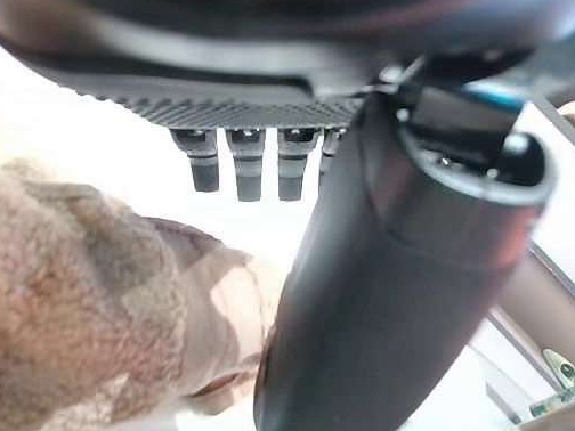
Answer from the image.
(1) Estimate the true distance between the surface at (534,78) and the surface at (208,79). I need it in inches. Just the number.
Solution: 2.0
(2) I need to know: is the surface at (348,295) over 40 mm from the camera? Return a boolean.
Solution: true
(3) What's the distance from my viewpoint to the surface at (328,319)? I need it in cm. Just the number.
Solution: 6.9
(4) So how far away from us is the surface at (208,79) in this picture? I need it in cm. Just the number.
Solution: 5.6
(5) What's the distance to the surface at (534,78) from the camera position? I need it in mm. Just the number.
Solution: 53
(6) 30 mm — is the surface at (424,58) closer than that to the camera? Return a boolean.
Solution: false
